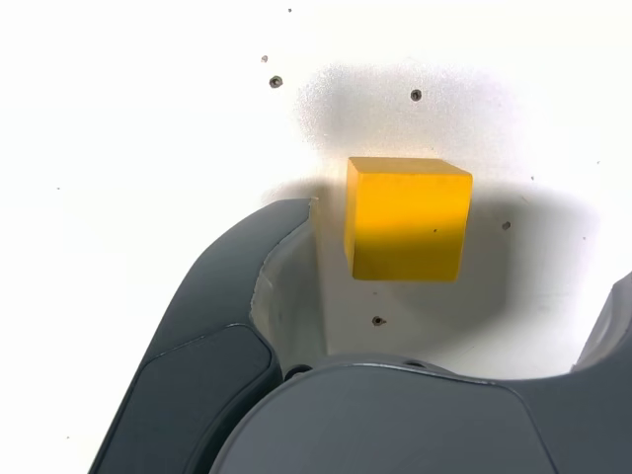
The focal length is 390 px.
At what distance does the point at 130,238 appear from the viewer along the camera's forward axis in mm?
180

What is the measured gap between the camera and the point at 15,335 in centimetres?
19.5

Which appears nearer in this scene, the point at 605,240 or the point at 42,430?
the point at 605,240

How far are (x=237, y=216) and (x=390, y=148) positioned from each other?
0.246 ft

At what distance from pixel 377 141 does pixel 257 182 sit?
56 mm

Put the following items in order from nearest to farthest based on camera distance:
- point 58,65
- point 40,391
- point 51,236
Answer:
point 58,65, point 51,236, point 40,391

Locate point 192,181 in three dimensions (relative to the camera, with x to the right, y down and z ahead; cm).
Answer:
(-5.4, -2.5, 17.1)

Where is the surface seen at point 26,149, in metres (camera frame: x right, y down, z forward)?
(-0.125, -0.038, 0.166)

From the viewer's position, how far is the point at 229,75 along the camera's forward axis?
15.8cm

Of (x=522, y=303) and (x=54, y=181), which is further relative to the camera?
(x=522, y=303)

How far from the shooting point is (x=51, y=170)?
16.9 centimetres

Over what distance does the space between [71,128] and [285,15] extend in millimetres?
102

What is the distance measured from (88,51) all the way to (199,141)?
0.182ft

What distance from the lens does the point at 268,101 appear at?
16.1cm

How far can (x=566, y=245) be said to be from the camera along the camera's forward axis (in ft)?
0.601

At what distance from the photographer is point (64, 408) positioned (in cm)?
21.0

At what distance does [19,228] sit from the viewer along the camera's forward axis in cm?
17.8

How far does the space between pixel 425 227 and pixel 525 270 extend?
0.084 m

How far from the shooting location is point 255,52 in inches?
6.12

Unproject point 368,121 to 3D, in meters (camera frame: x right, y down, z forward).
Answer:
(0.024, -0.049, 0.164)

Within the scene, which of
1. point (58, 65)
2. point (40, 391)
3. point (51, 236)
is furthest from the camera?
point (40, 391)

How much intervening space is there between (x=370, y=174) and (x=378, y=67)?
0.056m

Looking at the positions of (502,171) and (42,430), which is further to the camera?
(42,430)
